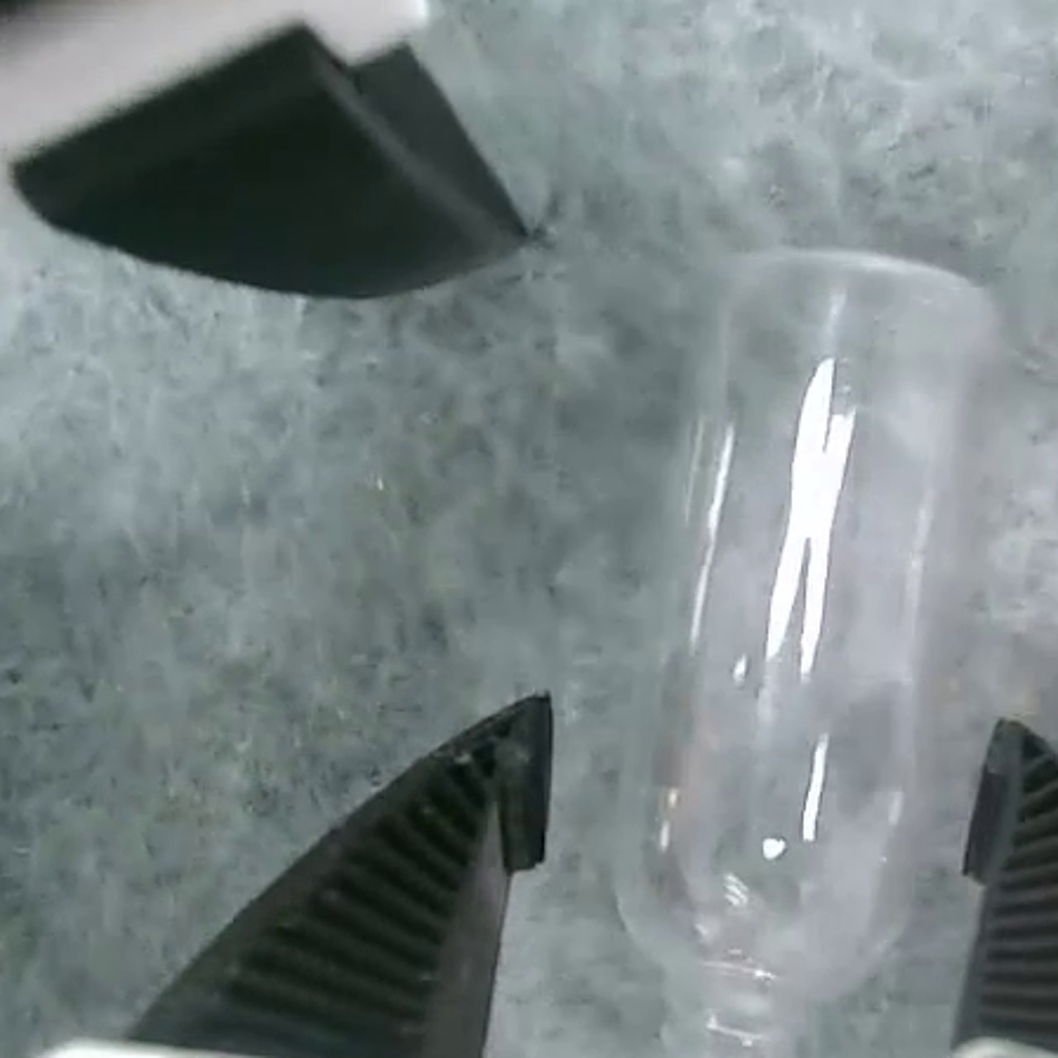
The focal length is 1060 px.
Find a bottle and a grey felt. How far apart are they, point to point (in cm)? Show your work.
Bottle: at (776, 795), depth ≈ 17.2 cm
Grey felt: at (232, 543), depth ≈ 16.1 cm
Gap in the image plane ≈ 9.3 cm
Depth gap = 17.2 − 16.1 = 1.1 cm
Distance = √(gap in the image plane² + depth gap²) = √(9.3² + 1.1²) = 9.4 cm
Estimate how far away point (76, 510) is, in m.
0.158
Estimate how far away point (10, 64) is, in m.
0.073
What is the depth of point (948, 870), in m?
0.178
